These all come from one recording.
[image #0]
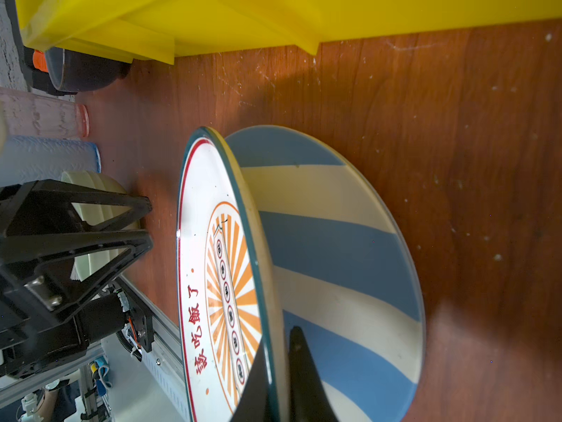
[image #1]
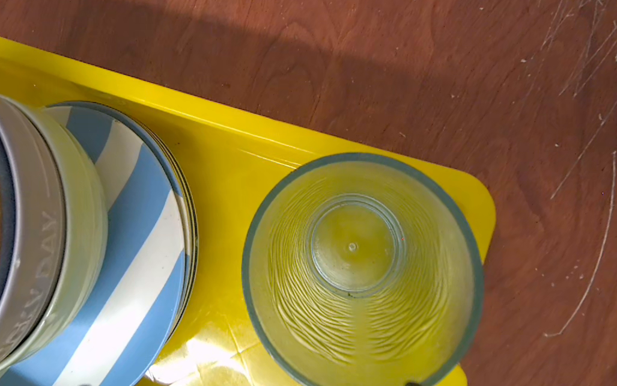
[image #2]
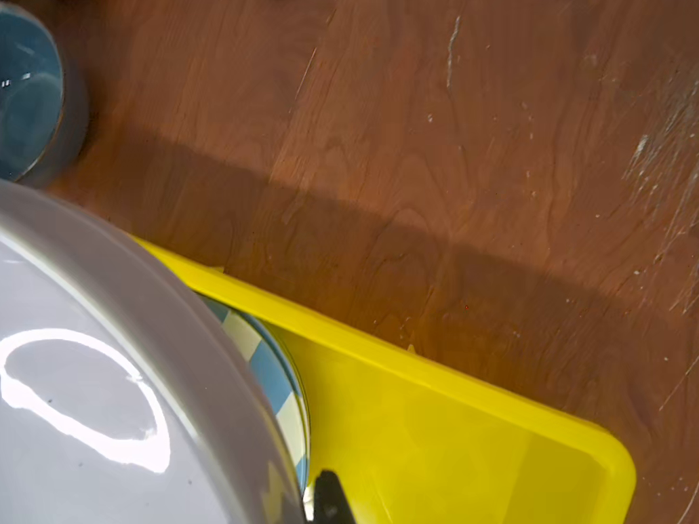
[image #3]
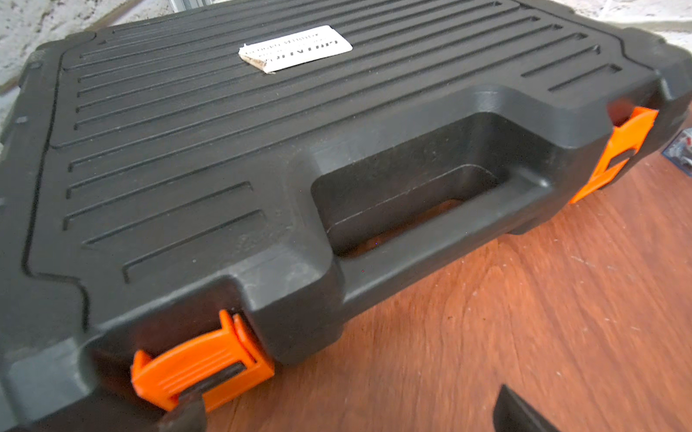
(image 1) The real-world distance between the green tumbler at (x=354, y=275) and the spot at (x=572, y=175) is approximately 149 mm.
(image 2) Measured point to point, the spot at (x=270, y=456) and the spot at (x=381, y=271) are 284 mm apart.
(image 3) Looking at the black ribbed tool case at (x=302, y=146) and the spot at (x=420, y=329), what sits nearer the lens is the black ribbed tool case at (x=302, y=146).
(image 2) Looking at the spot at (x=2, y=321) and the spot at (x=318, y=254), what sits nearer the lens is the spot at (x=2, y=321).
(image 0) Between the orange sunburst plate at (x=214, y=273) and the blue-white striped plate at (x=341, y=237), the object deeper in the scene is the orange sunburst plate.
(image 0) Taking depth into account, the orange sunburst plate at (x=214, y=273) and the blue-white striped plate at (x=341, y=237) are 111 mm apart.
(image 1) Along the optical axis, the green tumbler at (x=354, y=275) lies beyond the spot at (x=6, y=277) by 123 mm.
